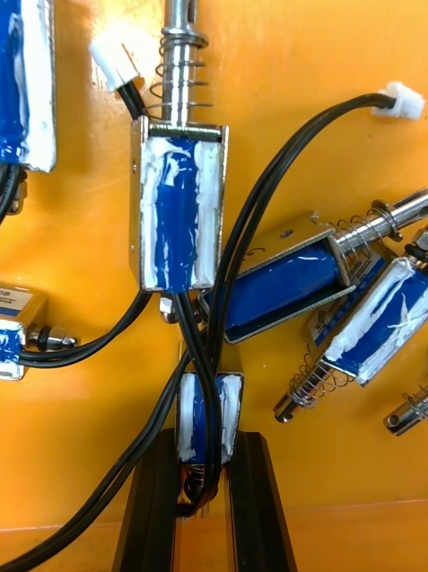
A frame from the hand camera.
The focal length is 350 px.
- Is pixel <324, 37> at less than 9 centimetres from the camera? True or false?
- True.
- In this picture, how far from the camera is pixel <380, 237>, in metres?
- 0.076 metres.
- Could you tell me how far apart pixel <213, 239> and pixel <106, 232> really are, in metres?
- 0.029 metres.
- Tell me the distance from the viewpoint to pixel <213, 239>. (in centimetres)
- 6.0 centimetres.
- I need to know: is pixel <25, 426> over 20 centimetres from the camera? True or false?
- False.
